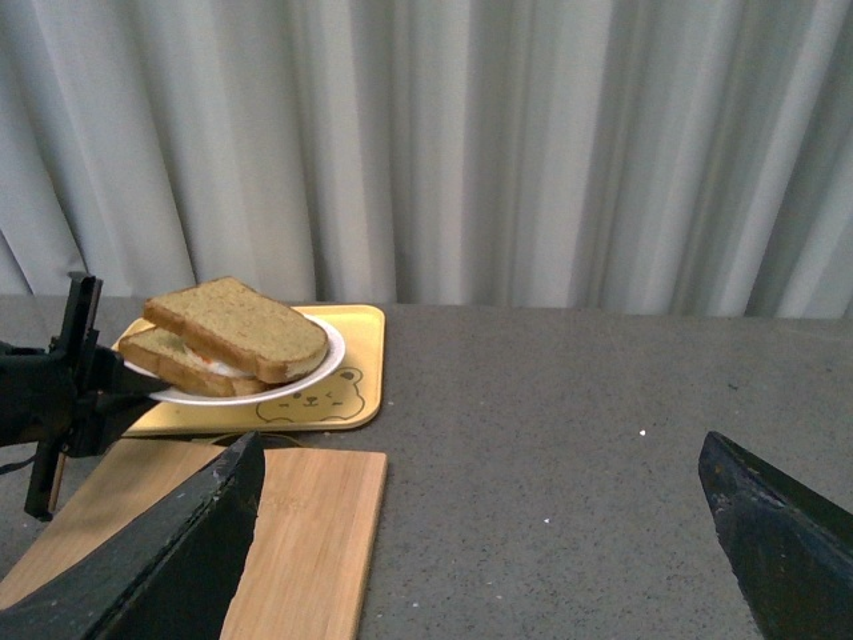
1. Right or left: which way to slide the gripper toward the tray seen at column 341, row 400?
left
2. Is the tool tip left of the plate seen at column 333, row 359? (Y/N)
N
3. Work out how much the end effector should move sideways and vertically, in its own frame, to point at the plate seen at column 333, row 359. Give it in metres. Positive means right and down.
(-0.10, 0.21)
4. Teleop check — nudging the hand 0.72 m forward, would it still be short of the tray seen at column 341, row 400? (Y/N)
N
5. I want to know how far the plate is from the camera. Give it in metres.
0.51
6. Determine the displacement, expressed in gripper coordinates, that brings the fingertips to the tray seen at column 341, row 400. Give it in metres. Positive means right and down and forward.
(-0.10, 0.26, 0.35)
